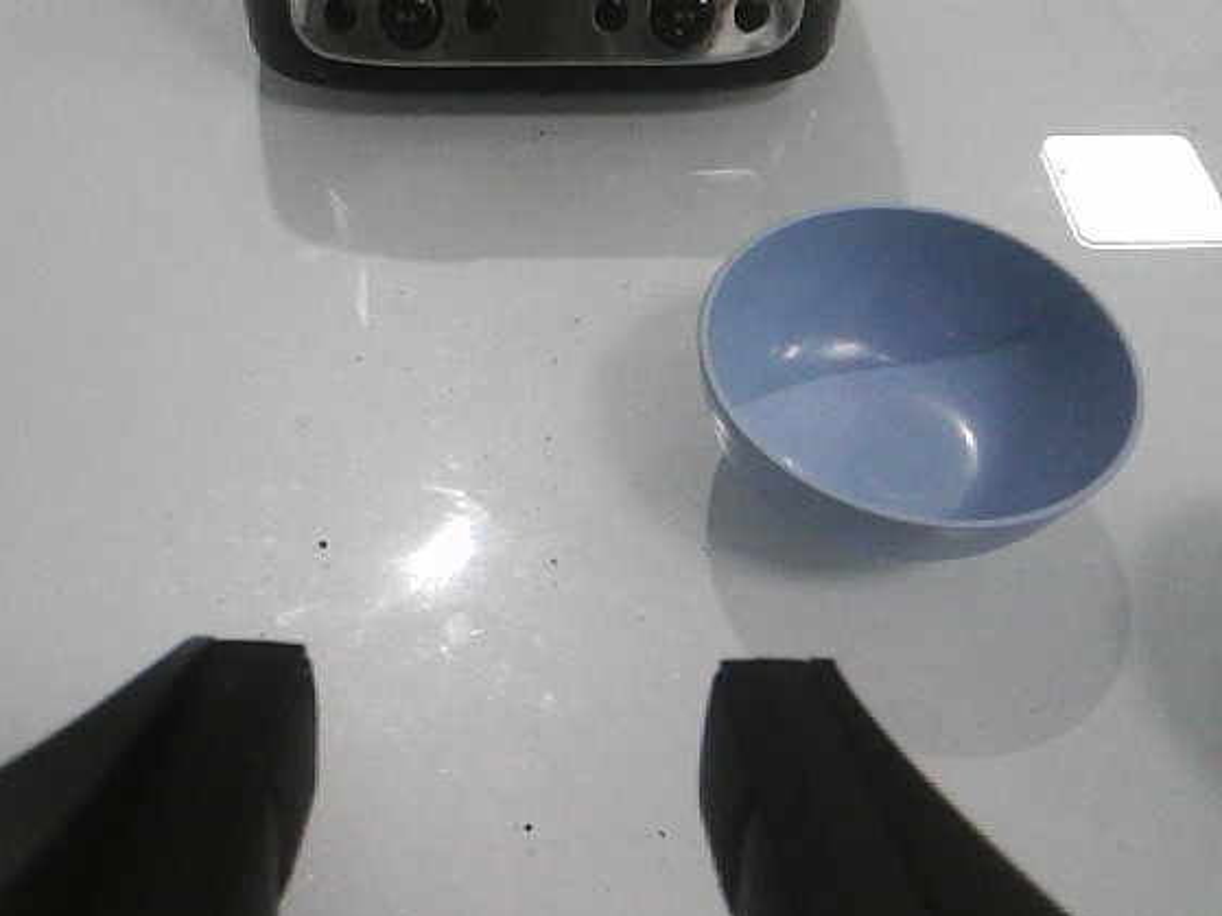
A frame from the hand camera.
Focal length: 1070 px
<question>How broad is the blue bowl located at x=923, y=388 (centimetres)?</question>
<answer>Best guess: 13.1 centimetres.</answer>
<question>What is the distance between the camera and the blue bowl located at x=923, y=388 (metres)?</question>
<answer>Roughly 0.393 metres from the viewpoint.</answer>
